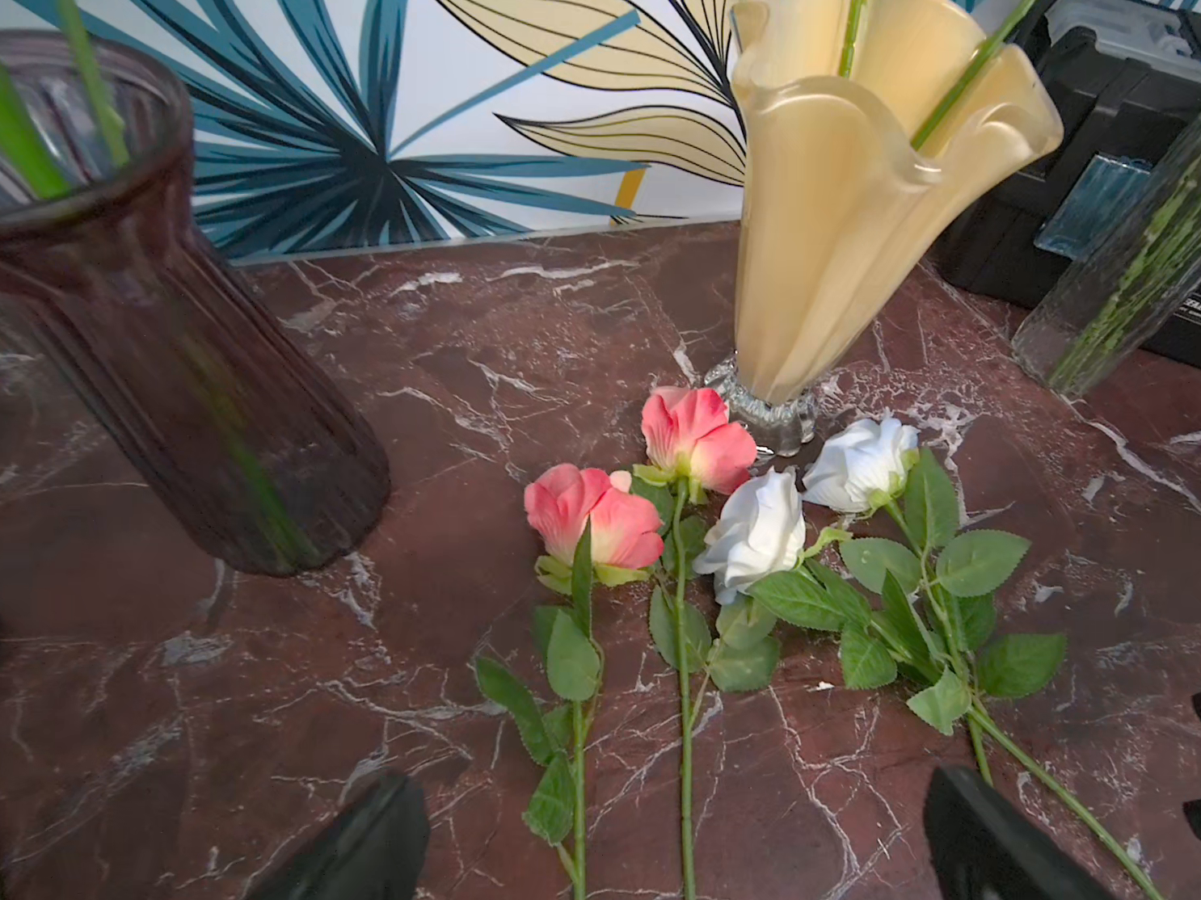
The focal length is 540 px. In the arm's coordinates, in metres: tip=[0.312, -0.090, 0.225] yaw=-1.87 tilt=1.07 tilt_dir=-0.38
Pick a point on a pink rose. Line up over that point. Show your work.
Pink rose: at (700, 446)
Where the gripper would land: (607, 844)
Offset right in the image ≈ 0.042 m
Offset up in the image ≈ 0.200 m
Image right, in the arm's axes = (cos(yaw), sin(yaw)) = (cos(-1.87), sin(-1.87)) = (-0.295, -0.956)
Image up, in the arm's axes = (-sin(yaw), cos(yaw)) = (0.956, -0.295)
Move = offset right · image right + offset up · image up = 0.042 · (-0.295, -0.956) + 0.200 · (0.956, -0.295) = (0.179, -0.099) m
Target = tip + move = (0.312, -0.090) + (0.179, -0.099) = (0.491, -0.189) m
Distance to move = √(0.179² + (-0.099)²) = 0.205 m
Lined up to begin with (within 0.02 m)? 0.205 ≥ 0.02, so no
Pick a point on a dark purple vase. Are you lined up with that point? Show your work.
Dark purple vase: at (231, 422)
Where the gripper would land: (607, 844)
Offset right in the image ≈ -0.179 m
Offset up in the image ≈ 0.139 m
Image right, in the arm's axes = (cos(yaw), sin(yaw)) = (cos(-1.87), sin(-1.87)) = (-0.295, -0.956)
Image up, in the arm's axes = (-sin(yaw), cos(yaw)) = (0.956, -0.295)
Move = offset right · image right + offset up · image up = -0.179 · (-0.295, -0.956) + 0.139 · (0.956, -0.295) = (0.186, 0.130) m
Target = tip + move = (0.312, -0.090) + (0.186, 0.130) = (0.498, 0.040) m
Distance to move = √(0.186² + 0.130²) = 0.227 m
Lined up (within 0.02 m)? 0.227 ≥ 0.02, so no
